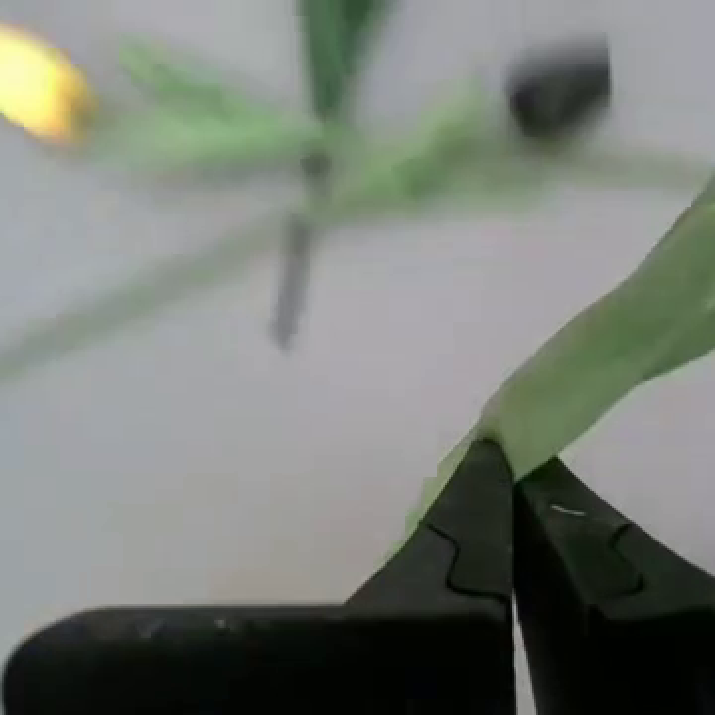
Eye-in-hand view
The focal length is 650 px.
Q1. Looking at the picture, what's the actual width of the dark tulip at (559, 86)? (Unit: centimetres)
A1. Approximately 5 cm.

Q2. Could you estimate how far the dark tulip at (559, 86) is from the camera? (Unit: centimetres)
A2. Approximately 28 cm.

